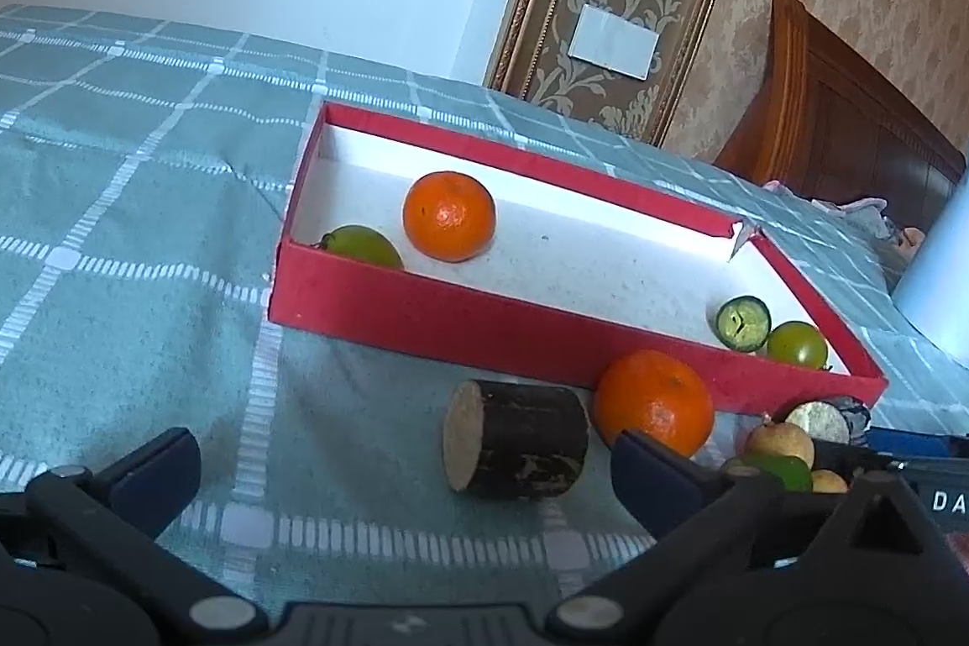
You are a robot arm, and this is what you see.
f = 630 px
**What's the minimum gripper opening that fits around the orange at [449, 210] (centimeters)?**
4.3

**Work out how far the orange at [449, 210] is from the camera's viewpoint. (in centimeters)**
27.8

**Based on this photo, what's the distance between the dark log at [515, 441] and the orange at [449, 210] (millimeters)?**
136

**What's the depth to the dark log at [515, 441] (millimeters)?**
165

